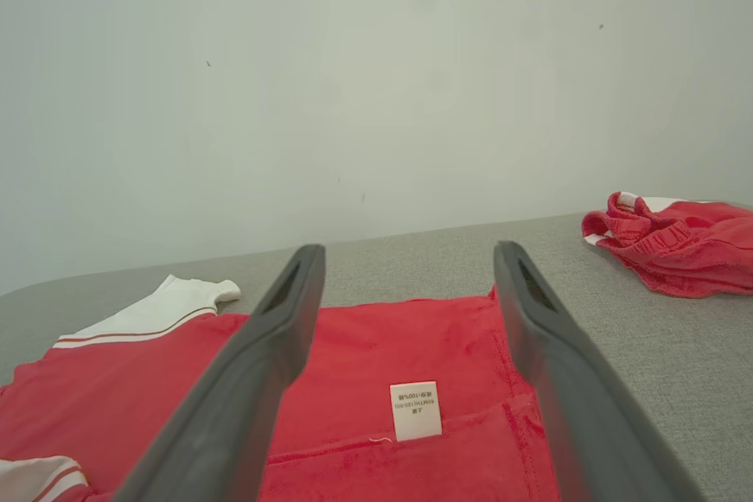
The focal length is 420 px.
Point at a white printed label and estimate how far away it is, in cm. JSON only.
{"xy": [417, 422], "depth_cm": 23.8}
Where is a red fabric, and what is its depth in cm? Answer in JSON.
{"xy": [702, 249], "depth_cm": 31.0}
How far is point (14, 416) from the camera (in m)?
0.312
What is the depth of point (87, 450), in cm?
27.4
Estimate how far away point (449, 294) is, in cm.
37.1
